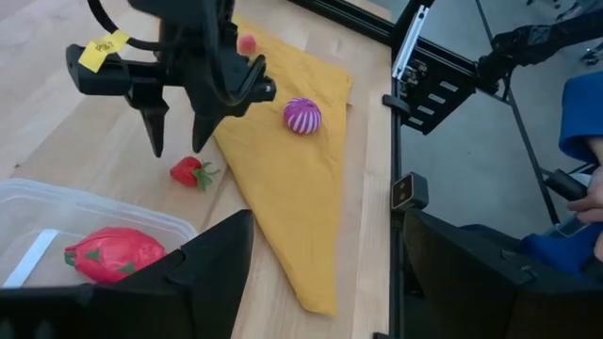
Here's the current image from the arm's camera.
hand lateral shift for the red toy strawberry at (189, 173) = left: 13.5 cm
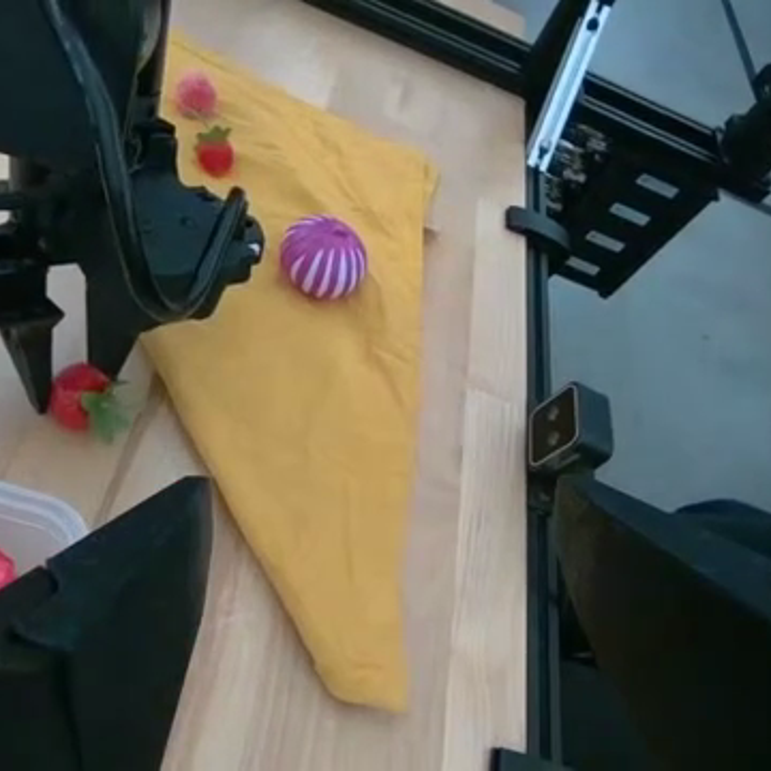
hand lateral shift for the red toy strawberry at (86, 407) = left: 12.9 cm
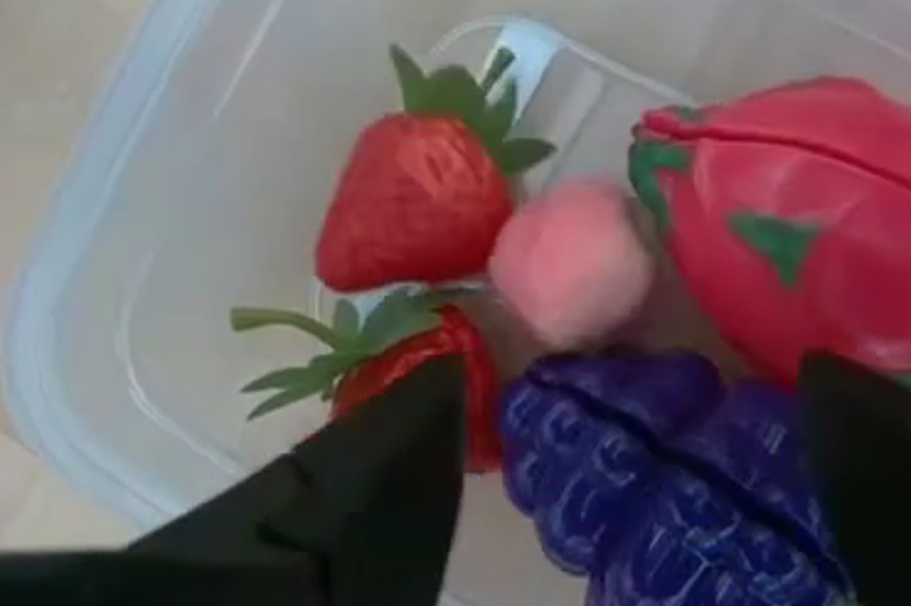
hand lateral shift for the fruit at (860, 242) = right: 2.9 cm
